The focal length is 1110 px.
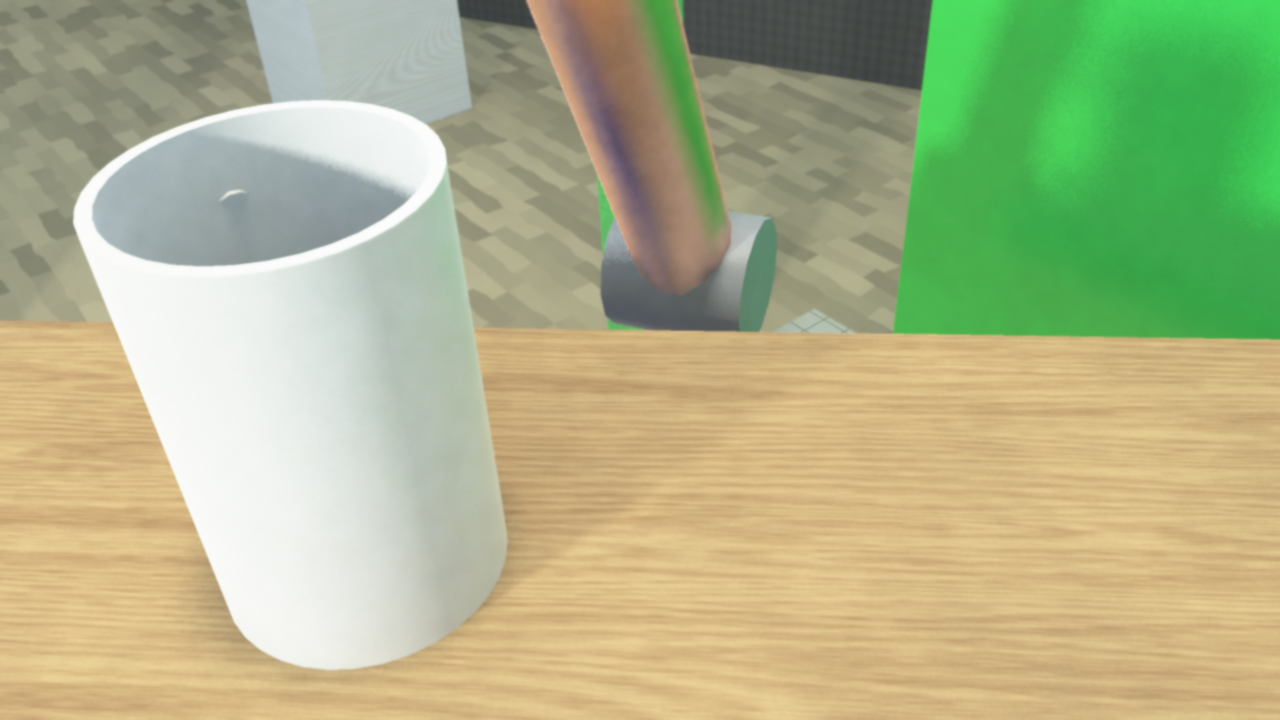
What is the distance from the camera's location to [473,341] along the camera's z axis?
0.244 m

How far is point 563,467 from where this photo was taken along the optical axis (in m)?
0.305

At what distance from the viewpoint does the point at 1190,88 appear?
58.6 centimetres

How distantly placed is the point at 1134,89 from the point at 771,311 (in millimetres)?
1533

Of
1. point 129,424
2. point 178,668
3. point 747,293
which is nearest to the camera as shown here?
point 178,668

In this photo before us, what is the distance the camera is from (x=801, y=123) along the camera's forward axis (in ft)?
9.119

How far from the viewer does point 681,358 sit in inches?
13.46

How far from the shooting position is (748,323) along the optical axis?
498 mm

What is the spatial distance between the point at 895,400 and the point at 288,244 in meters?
0.172

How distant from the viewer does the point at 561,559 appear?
0.279 meters

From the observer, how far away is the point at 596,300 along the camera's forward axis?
219.8 centimetres

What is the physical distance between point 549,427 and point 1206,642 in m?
0.174

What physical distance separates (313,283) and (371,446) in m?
0.040

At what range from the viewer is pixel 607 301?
50.2cm

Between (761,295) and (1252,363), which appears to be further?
(761,295)

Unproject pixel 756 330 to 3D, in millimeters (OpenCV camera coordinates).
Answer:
(54, -14, 516)

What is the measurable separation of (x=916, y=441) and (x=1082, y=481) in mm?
44

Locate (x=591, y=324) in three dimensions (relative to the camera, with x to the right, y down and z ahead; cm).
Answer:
(-9.3, -6.8, 213.4)

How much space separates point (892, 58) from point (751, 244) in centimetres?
259.3

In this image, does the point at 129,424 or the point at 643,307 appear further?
the point at 643,307

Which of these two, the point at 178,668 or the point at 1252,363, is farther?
the point at 1252,363

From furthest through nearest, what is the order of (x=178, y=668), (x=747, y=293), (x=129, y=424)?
1. (x=747, y=293)
2. (x=129, y=424)
3. (x=178, y=668)

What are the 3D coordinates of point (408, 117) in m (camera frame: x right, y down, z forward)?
(-0.049, -0.051, 0.236)
